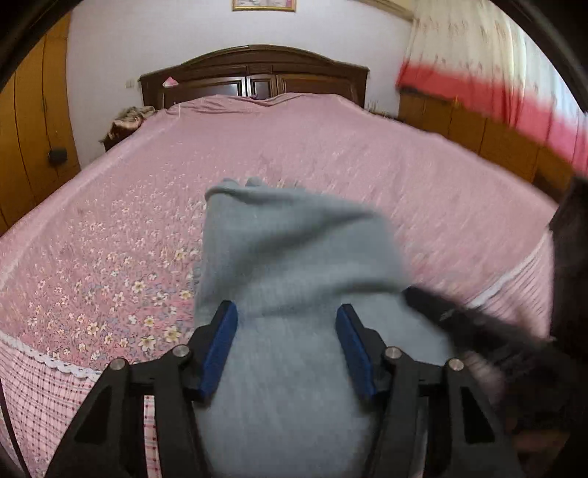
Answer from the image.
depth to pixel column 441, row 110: 149 cm
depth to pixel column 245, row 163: 34 cm
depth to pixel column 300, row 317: 12 cm
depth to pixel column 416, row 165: 37 cm
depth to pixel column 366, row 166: 34 cm
